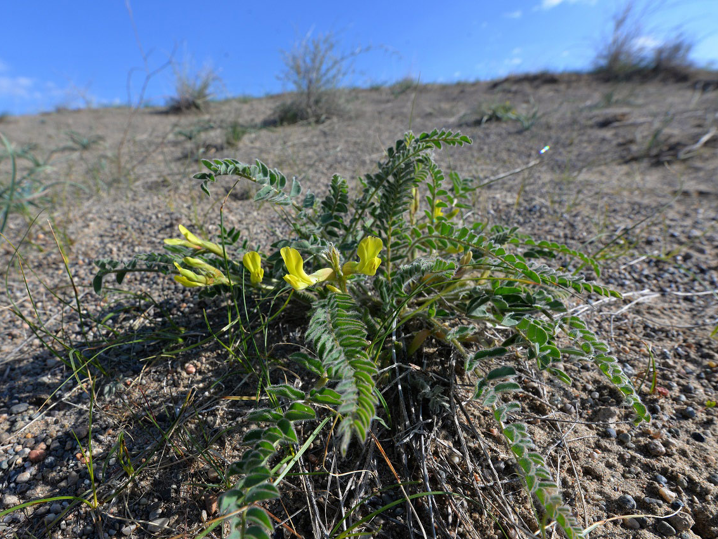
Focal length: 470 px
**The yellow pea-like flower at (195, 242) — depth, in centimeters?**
22.6 cm

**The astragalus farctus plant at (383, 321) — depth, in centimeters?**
19.7 cm

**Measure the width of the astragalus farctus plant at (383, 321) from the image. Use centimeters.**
22.0 cm

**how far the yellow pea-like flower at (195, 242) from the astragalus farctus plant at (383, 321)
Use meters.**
0.099 m

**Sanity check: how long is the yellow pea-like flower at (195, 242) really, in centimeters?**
2.8 cm

